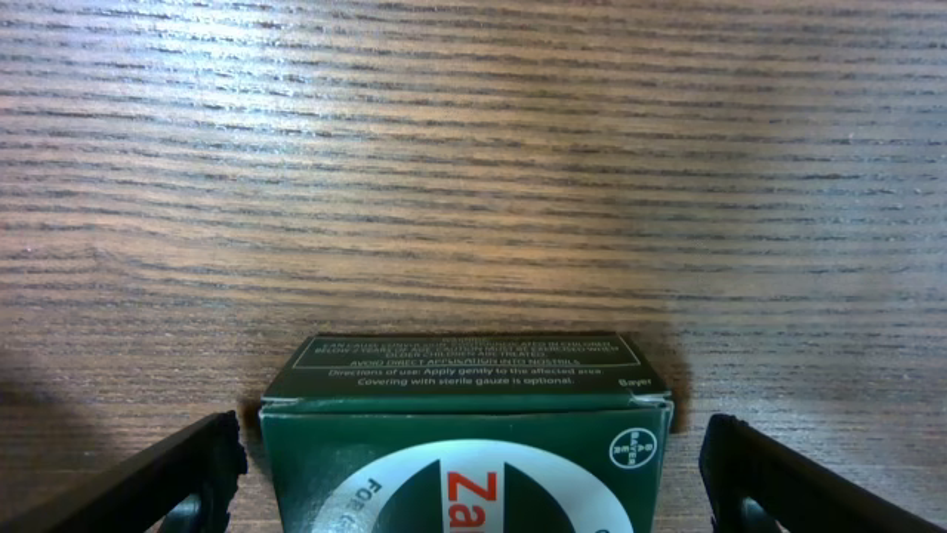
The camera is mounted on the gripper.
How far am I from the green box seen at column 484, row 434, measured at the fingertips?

0.024m.

